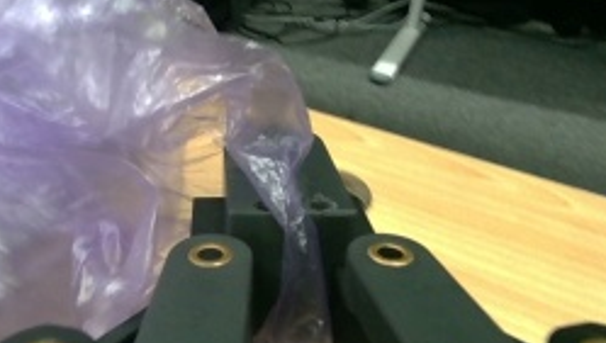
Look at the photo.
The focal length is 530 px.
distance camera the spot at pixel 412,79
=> about 173.1 centimeters
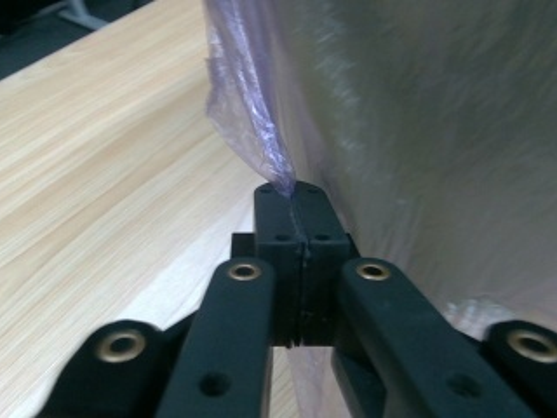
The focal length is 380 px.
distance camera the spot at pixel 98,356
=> about 5.6 centimeters
